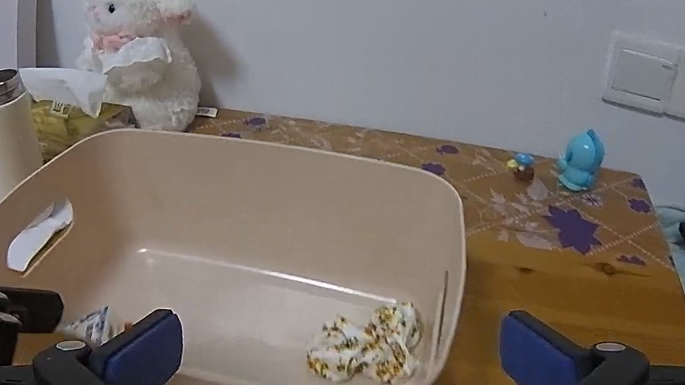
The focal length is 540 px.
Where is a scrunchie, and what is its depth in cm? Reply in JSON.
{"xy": [367, 342], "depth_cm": 35.5}
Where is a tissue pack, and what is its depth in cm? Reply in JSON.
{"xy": [90, 324], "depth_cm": 32.4}
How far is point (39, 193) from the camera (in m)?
0.345
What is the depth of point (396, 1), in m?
0.598
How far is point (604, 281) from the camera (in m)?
0.452
